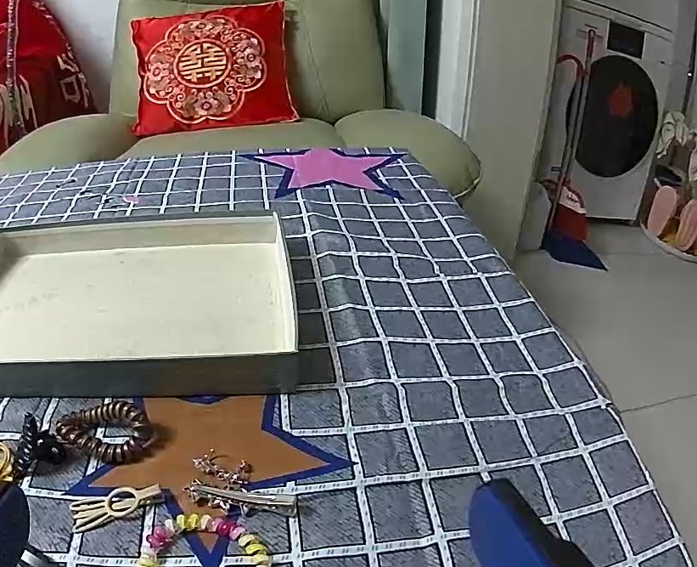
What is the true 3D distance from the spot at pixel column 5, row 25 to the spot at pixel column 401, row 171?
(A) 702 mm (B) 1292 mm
B

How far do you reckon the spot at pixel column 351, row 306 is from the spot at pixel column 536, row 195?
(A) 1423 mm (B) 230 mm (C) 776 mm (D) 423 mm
A

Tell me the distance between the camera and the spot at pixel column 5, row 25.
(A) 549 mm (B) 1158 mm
B

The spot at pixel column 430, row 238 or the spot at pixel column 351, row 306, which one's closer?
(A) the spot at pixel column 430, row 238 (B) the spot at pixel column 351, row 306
B

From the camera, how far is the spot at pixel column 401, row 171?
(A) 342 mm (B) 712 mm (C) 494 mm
B

